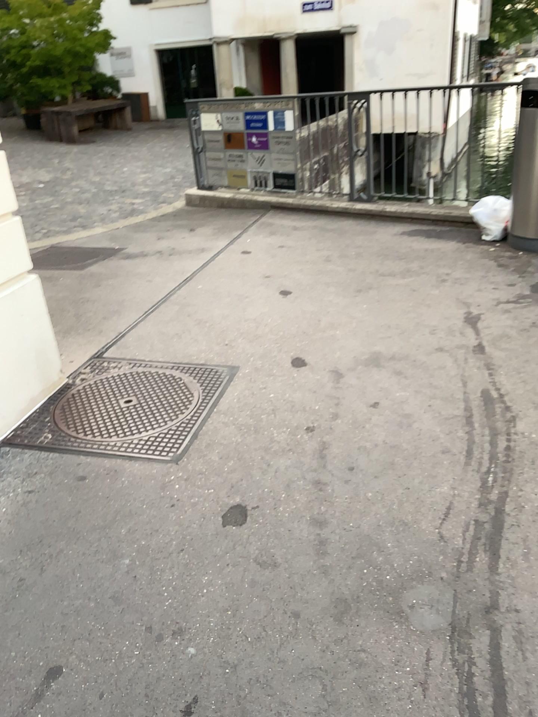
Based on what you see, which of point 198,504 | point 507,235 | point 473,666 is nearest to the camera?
point 473,666

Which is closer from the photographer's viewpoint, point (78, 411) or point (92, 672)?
point (92, 672)

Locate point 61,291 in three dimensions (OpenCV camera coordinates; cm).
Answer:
(-149, -47, 430)

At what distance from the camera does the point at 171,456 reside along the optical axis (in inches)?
94.1

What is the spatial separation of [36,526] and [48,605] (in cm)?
37

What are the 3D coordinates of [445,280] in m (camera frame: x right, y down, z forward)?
(1.17, -0.51, 4.00)

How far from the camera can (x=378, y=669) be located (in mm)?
1496

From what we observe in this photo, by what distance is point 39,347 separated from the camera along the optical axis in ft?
9.16

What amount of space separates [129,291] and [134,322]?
603 mm

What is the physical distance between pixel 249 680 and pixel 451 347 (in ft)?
6.76

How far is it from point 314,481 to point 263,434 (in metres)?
0.38

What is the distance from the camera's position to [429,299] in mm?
3709

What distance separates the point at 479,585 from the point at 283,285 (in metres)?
2.72

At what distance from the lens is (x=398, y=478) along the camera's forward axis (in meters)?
2.16

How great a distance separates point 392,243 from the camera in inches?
191

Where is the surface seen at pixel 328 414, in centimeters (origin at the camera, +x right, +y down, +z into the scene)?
(25, 25, 259)

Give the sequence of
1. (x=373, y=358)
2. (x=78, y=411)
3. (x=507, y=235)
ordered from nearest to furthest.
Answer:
(x=78, y=411) → (x=373, y=358) → (x=507, y=235)

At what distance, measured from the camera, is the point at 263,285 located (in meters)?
4.15

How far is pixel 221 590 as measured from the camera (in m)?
1.75

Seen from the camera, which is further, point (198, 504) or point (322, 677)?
point (198, 504)

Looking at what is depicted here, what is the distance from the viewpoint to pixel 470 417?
2.48 metres

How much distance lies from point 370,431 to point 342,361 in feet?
2.14

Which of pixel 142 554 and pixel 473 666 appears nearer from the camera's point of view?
pixel 473 666
